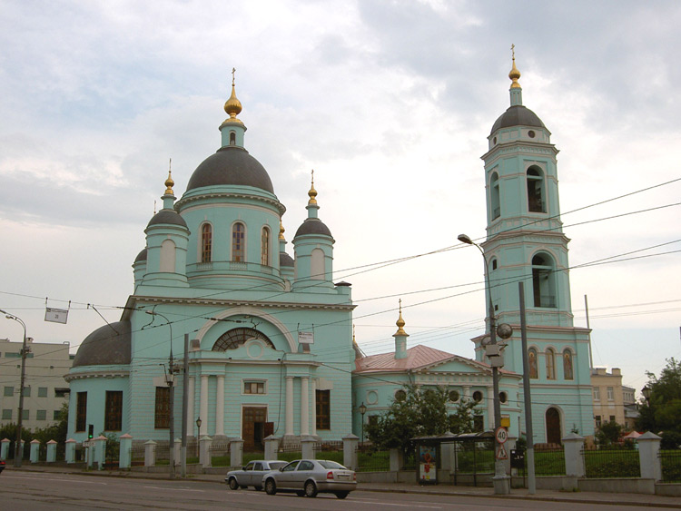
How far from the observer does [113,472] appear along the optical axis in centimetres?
3709

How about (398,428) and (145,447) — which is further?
(145,447)

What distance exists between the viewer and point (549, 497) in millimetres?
21375

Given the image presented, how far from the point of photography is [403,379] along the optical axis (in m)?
48.2

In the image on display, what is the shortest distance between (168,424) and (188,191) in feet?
50.4

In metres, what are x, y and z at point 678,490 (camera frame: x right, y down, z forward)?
(8.96, 6.23, 21.50)

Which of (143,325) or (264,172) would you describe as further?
(264,172)

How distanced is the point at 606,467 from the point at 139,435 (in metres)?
26.1

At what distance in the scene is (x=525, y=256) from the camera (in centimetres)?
5219

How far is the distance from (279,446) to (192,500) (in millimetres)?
24654

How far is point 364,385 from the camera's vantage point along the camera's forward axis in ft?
162

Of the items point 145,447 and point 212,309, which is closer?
point 145,447

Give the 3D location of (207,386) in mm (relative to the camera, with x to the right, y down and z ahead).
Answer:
(-7065, 6944, 43125)

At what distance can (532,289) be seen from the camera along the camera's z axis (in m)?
52.5

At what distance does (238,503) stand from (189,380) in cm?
2630

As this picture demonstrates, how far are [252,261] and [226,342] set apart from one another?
6.13 metres

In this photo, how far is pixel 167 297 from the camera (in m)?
44.9

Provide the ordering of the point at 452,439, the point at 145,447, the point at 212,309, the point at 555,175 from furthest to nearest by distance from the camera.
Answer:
the point at 555,175
the point at 212,309
the point at 145,447
the point at 452,439

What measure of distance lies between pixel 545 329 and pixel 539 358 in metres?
1.91

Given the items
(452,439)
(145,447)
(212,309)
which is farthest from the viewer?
(212,309)

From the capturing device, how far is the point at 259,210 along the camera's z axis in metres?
51.1

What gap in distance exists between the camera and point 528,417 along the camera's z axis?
23.1 metres

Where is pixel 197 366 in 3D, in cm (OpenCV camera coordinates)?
(-765, 593, 4344)
